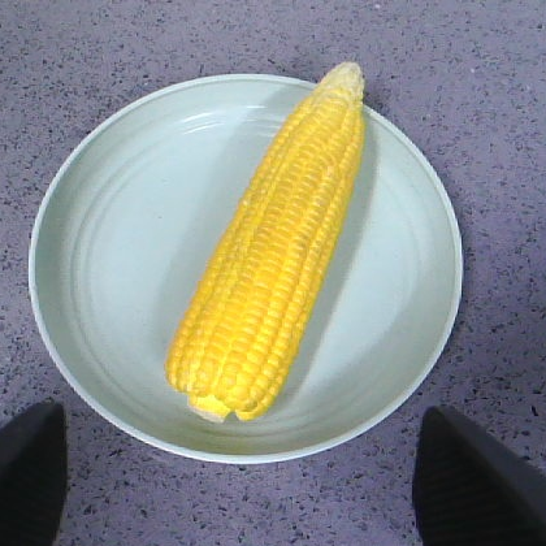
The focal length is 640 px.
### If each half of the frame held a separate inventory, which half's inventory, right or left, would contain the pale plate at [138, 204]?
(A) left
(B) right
A

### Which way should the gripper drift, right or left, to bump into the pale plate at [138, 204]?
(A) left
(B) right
A

